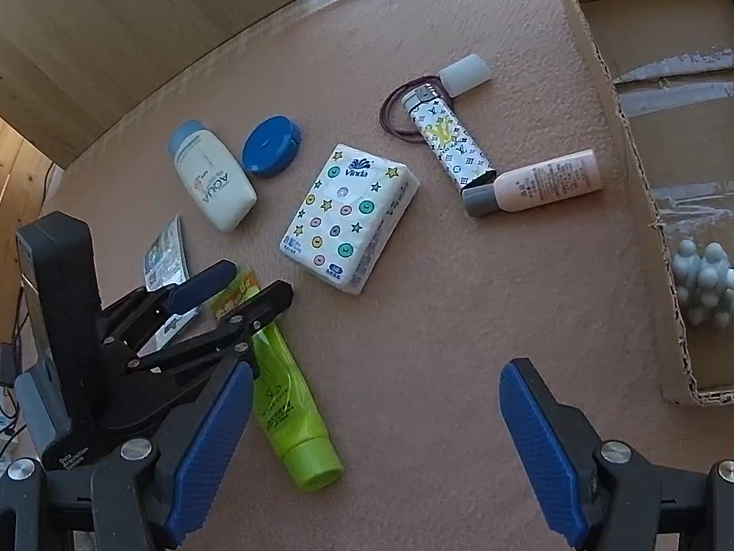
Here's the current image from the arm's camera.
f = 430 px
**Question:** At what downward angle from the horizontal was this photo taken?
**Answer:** around 56°

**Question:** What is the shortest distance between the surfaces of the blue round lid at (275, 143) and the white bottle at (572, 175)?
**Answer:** around 14.3 cm

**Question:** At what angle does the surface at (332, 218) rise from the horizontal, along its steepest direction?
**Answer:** around 1°

